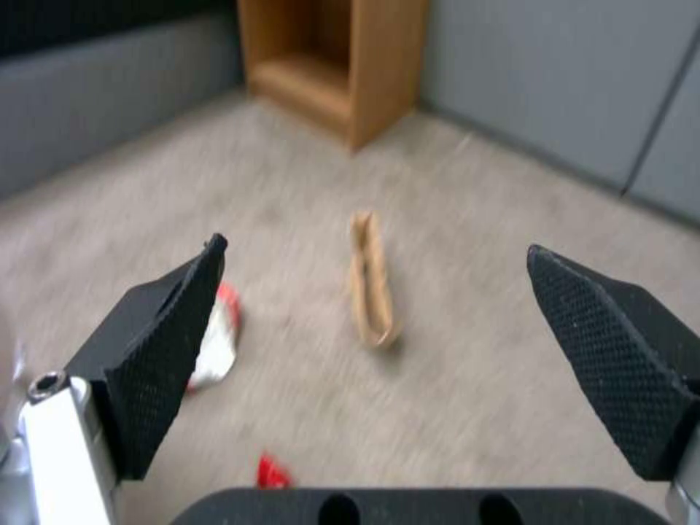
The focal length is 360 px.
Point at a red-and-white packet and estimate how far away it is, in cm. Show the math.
Pixel: (215, 347)
Edge pixels: (207, 384), (237, 291)
Apparent size = √((237 − 207)² + (384 − 291)²) = 98 px
Real size ≈ 13.8 cm
Depth = focal length × real size / apparent size = 360 × 13.8 / 98 = 50.7 cm
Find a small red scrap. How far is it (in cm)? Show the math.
Pixel: (273, 469)
Edge pixels: (257, 470), (287, 470)
Apparent size = 287 − 257 = 30 px
Real size ≈ 3.5 cm
Depth = focal length × real size / apparent size = 360 × 3.5 / 30 = 42.0 cm
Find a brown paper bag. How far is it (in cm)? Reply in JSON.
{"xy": [371, 281], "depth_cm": 53.4}
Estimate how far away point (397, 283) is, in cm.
60.3
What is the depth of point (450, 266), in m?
0.630
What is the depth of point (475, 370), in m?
0.499
